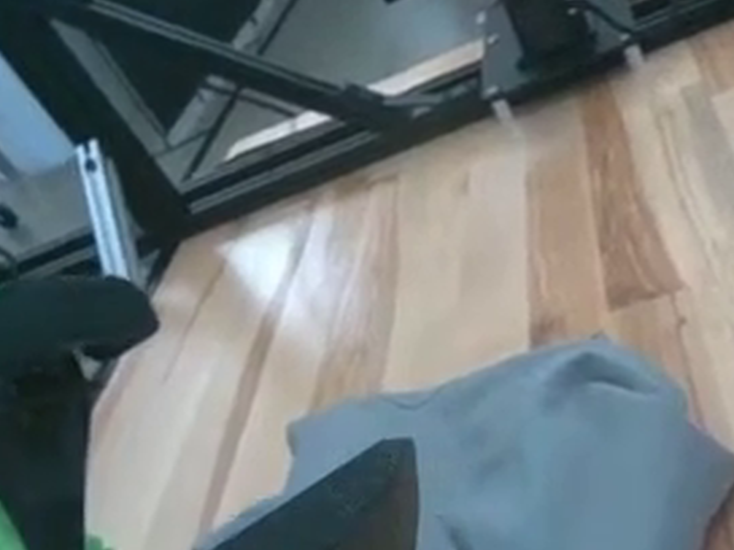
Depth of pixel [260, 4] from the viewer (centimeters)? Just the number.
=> 489.9
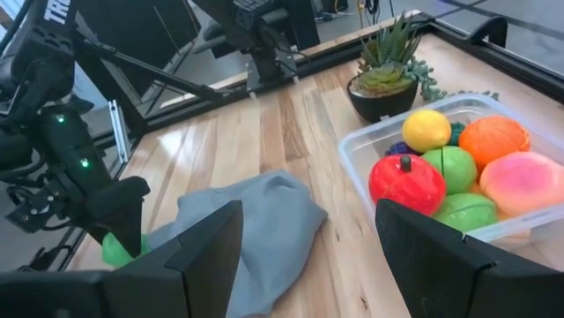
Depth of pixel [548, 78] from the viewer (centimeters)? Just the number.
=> 37.3
